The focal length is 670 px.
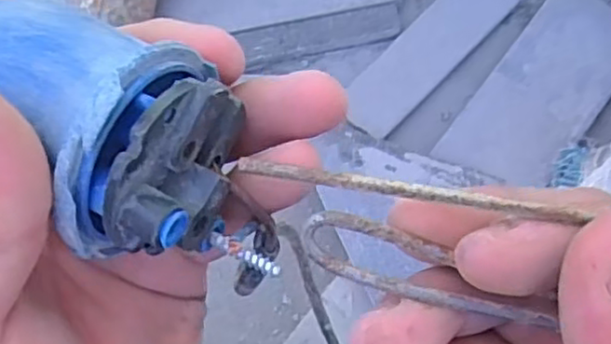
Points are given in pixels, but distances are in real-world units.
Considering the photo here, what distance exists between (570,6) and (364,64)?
186mm

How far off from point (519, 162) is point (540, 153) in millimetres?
19

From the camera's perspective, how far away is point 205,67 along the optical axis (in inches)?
6.17

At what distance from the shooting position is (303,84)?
6.11 inches

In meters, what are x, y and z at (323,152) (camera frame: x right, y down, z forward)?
(0.016, -0.016, 0.539)

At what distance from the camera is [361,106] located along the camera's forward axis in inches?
22.89

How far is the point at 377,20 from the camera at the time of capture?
0.594m

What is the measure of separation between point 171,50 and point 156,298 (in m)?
0.071

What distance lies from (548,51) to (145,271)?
47.7 centimetres

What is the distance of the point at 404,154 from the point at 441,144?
46 mm

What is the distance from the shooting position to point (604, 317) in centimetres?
11.5

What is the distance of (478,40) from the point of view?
0.585 m

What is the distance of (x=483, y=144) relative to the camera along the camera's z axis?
0.553 m

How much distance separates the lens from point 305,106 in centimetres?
15.5

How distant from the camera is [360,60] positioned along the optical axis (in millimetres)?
596

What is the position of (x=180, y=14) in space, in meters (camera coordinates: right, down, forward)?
(-0.109, -0.138, 0.602)

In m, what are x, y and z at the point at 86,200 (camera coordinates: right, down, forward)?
(-0.043, 0.006, 0.134)
